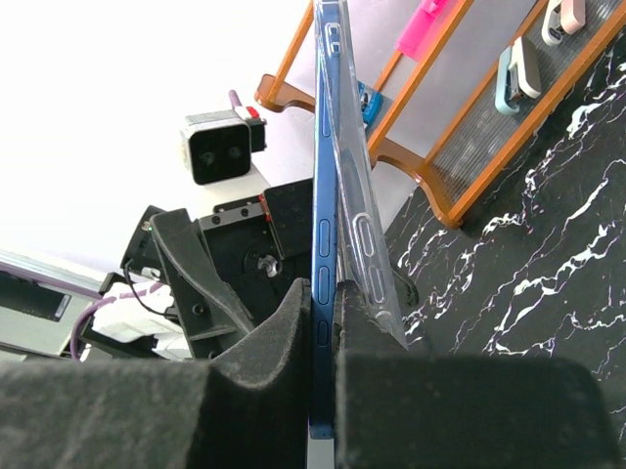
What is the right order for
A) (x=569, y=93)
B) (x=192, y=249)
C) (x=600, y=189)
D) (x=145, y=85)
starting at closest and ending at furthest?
(x=192, y=249) < (x=600, y=189) < (x=569, y=93) < (x=145, y=85)

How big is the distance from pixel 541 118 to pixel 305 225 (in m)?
0.33

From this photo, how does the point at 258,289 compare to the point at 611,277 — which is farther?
the point at 611,277

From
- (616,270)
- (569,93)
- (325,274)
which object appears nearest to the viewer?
(325,274)

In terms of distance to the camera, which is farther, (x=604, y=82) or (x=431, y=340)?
(x=431, y=340)

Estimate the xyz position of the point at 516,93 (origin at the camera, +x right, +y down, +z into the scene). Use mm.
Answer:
(243, -168, 484)

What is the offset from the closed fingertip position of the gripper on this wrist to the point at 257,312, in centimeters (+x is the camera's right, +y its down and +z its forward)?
(-4.0, 3.1, 12.9)

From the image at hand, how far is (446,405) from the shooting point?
0.101 ft

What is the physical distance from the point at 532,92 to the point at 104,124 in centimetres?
63.6

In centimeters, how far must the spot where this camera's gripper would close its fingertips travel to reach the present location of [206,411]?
11.4

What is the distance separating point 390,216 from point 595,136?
0.41 m

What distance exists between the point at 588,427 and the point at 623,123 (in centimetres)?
45.4

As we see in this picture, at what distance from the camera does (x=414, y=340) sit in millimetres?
555

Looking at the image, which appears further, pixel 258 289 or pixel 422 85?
pixel 422 85

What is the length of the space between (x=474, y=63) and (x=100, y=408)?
72.8 centimetres

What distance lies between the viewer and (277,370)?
2.77 inches

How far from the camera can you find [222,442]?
4.1cm

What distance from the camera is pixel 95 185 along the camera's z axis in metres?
0.76

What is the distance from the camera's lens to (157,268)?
34.0 centimetres

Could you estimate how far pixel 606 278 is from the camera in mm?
329

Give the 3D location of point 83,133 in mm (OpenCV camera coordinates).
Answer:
(-370, -164, 719)

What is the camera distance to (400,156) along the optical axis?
62.8cm

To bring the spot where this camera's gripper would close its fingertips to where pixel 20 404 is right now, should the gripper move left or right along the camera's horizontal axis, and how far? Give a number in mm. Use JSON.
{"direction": "left", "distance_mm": 27}

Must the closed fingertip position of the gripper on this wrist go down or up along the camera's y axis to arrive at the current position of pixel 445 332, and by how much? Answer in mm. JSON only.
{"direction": "down", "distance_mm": 100}

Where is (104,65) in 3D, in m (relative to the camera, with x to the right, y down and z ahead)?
(-0.314, -0.256, 0.670)

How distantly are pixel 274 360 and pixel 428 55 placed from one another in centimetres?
46.7

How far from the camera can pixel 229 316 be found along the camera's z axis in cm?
22.2
